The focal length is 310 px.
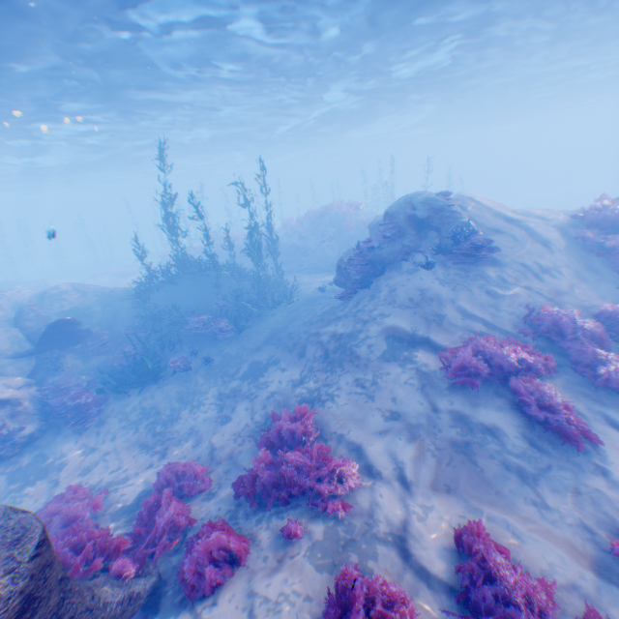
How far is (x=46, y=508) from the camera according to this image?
7.47 meters

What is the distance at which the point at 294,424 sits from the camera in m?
7.89

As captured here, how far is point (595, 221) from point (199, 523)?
1537 centimetres

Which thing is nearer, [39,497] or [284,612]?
[284,612]

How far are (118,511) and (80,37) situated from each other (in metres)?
17.6

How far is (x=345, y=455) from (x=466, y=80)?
3250 centimetres

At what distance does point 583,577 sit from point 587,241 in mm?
10617

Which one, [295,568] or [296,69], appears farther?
[296,69]

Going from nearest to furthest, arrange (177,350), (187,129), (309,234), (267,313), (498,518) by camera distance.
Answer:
1. (498,518)
2. (177,350)
3. (267,313)
4. (309,234)
5. (187,129)

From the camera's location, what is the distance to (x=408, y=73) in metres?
22.7

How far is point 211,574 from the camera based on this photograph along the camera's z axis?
4559 mm

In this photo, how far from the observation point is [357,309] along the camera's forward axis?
11148 mm

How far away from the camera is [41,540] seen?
3.70m

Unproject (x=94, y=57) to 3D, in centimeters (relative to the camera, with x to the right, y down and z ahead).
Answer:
(-1000, -1171, 1438)

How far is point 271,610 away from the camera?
3898mm

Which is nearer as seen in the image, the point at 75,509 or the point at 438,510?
the point at 438,510

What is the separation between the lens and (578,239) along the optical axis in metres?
11.1

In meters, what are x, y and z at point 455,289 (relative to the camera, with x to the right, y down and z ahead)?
(4.69, -0.64, 9.98)

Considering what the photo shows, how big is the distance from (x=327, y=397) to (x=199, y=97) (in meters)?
22.5

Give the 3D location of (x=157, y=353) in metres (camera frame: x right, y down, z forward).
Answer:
(-6.88, 1.99, 13.98)

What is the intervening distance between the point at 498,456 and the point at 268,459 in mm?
4624

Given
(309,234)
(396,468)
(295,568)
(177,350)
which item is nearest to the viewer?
(295,568)

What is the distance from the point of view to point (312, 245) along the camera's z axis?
922 inches
